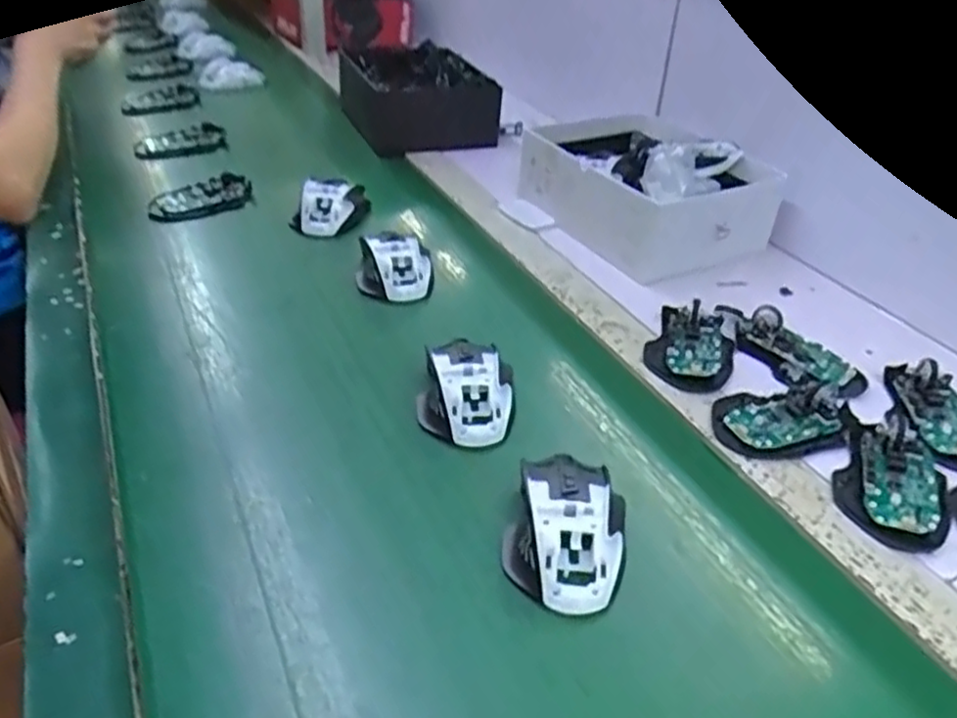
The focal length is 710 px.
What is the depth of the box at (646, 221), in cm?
82.4
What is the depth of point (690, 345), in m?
0.616
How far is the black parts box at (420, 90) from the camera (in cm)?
106.4
